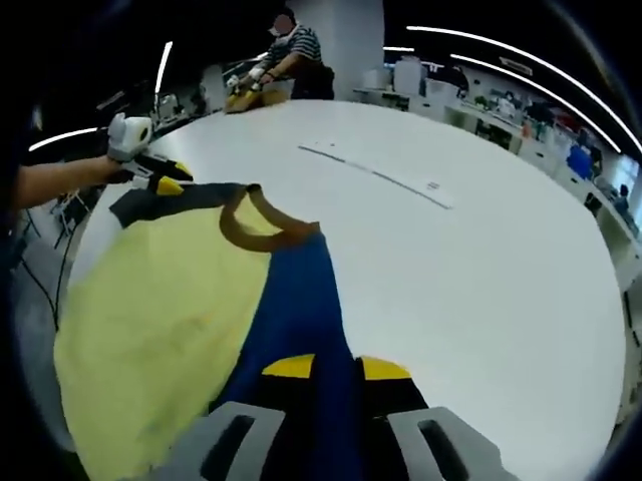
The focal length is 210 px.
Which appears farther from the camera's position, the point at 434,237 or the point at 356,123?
the point at 356,123

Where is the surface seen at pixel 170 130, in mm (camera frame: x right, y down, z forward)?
(-3313, -2621, 2796)

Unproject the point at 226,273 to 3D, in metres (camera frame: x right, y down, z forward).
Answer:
(-0.089, 0.012, 0.163)

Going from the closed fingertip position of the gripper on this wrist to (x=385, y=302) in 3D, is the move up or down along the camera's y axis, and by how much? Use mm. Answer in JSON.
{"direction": "up", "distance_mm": 24}

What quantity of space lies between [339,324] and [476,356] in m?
0.104

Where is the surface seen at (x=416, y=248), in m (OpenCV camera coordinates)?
(0.077, -0.010, 0.184)

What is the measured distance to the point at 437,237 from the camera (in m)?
0.192

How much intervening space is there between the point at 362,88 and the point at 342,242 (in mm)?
2567

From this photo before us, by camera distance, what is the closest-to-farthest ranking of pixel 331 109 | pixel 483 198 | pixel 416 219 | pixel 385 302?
1. pixel 385 302
2. pixel 416 219
3. pixel 483 198
4. pixel 331 109

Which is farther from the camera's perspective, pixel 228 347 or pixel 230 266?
pixel 230 266

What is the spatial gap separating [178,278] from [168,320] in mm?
45

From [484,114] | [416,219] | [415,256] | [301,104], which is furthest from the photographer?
[484,114]

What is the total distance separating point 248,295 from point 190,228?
136 mm

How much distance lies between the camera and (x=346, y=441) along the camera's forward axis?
8.0cm

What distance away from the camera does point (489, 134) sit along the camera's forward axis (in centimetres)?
282.5

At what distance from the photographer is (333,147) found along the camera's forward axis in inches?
13.90

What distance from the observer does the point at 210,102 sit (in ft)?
10.974

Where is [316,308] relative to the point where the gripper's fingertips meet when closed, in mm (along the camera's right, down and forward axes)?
(-22, -22, 12)

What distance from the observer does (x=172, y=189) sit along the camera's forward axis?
0.252m

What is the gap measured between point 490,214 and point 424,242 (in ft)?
0.429

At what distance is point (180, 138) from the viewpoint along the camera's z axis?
0.699m

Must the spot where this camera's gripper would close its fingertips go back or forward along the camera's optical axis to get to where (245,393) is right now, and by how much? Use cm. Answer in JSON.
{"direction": "back", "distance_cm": 3.3}

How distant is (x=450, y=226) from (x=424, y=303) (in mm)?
106

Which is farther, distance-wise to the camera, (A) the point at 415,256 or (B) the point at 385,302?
(A) the point at 415,256

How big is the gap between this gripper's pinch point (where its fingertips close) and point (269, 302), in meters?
0.063

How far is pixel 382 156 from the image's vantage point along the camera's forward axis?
0.324 metres

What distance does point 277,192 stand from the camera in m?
0.252
